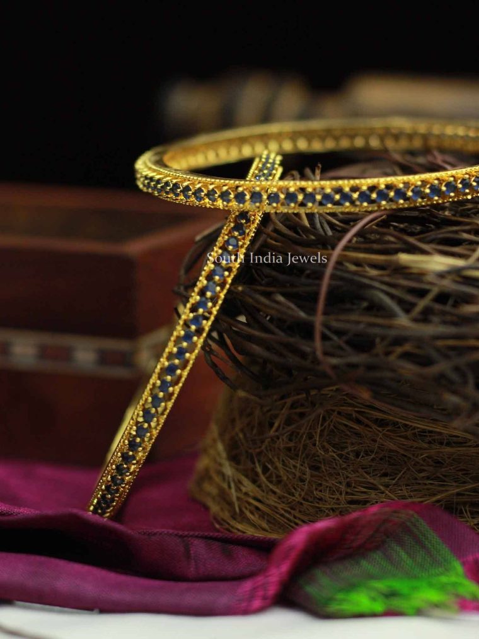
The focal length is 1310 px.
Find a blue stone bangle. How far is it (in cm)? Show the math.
Pixel: (180, 345)
Endpoints: (103, 516), (267, 153)
Size in the image = √((267 − 103)² + (516 − 153)²) = 398 px
Real size ≈ 6.3 cm
Distance from the camera = focal length × real size / size in the image = 1310 × 6.3 / 398 = 20.7 cm
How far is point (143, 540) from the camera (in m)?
0.20
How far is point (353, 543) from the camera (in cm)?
19.7
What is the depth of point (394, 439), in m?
0.20
